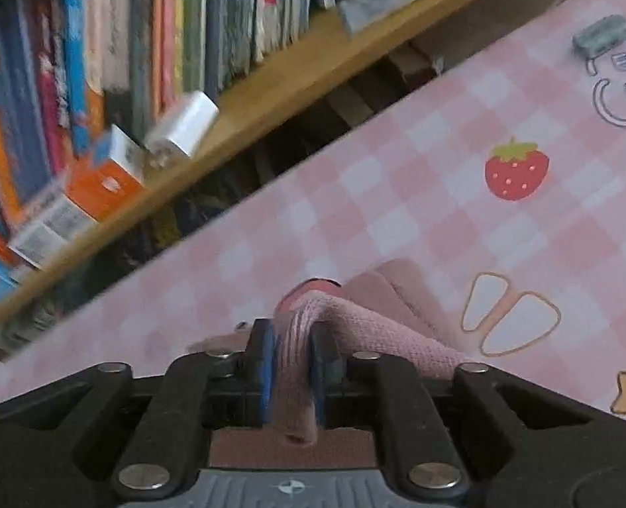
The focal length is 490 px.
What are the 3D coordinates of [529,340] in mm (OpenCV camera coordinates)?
(98, 40, 207)

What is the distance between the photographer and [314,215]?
1.068 feet

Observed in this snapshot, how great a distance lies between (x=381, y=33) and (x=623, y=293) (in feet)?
0.796

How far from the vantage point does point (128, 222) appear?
399mm

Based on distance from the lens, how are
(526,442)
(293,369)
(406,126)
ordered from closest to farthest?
(526,442), (293,369), (406,126)

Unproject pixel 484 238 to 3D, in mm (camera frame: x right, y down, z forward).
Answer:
(90, -7, 247)

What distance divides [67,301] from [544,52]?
52.1cm

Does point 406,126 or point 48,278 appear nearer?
point 406,126

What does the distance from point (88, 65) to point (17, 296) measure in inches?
9.56

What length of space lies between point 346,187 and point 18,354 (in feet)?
1.264

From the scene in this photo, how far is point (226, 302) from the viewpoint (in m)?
0.326

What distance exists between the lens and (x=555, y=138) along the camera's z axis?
25.2 centimetres

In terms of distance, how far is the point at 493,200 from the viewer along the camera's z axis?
255 millimetres

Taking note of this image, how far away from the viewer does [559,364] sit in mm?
194

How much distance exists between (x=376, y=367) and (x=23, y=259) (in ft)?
1.455

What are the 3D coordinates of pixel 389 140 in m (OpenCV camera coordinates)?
(0.052, -0.076, 0.324)

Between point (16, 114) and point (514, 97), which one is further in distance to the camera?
point (16, 114)

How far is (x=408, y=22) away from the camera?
1.059 ft

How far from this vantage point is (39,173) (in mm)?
414

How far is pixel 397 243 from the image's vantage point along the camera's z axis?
0.907 feet

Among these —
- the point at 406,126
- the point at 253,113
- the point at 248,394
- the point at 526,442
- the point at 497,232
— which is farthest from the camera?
the point at 253,113

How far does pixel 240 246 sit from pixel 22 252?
225 mm

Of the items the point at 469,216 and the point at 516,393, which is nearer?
the point at 516,393
